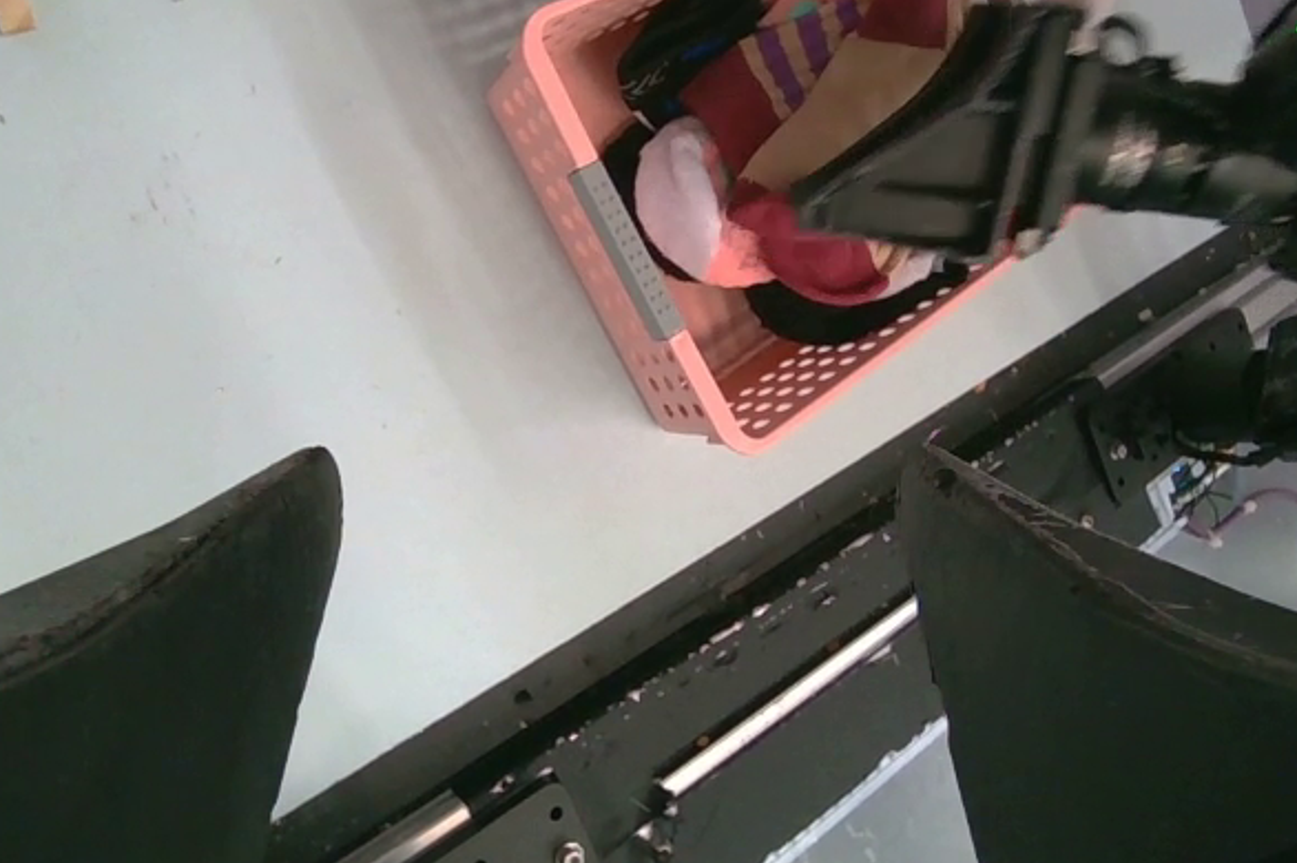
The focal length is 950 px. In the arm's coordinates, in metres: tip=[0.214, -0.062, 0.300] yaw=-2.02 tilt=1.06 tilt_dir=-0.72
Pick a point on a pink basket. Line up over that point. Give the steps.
Pink basket: pixel (742, 364)
Spot straight below the gripper: (329, 467)
Offset right in the picture ~ 0.211 m
Offset up in the picture ~ 0.054 m
Picture right, in the arm's axes = (cos(yaw), sin(yaw)) = (cos(-2.02), sin(-2.02)) = (-0.434, -0.901)
Picture up, in the arm's axes = (-sin(yaw), cos(yaw)) = (0.901, -0.434)
Move = offset right * picture right + offset up * picture up = 0.211 * (-0.434, -0.901) + 0.054 * (0.901, -0.434) = (-0.043, -0.214) m
Target = tip + move = (0.214, -0.062) + (-0.043, -0.214) = (0.171, -0.276) m
Distance to move = sqrt((-0.043)**2 + (-0.214)**2) = 0.218 m
Already lined up (within 0.02 m)? 0.218 >= 0.02, so no
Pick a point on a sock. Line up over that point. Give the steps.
Sock: pixel (709, 9)
Spot straight below the gripper: (329, 467)
Offset right in the picture ~ 0.156 m
Offset up in the picture ~ 0.213 m
Picture right, in the arm's axes = (cos(yaw), sin(yaw)) = (cos(-2.02), sin(-2.02)) = (-0.434, -0.901)
Picture up, in the arm's axes = (-sin(yaw), cos(yaw)) = (0.901, -0.434)
Move = offset right * picture right + offset up * picture up = 0.156 * (-0.434, -0.901) + 0.213 * (0.901, -0.434) = (0.124, -0.233) m
Target = tip + move = (0.214, -0.062) + (0.124, -0.233) = (0.338, -0.295) m
Distance to move = sqrt(0.124**2 + (-0.233)**2) = 0.264 m
Already lined up (within 0.02 m)? 0.264 >= 0.02, so no
